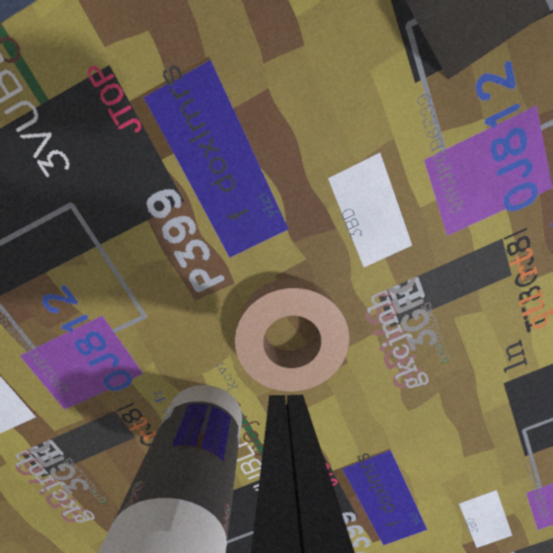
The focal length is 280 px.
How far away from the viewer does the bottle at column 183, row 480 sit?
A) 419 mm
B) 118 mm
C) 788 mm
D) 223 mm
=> B)
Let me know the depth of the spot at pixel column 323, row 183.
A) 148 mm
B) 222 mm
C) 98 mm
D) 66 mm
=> A)
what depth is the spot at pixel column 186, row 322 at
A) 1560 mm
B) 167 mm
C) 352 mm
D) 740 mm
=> B)
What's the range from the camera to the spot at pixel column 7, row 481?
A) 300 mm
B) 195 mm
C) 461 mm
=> B)
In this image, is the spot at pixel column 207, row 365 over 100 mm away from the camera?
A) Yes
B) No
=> A)
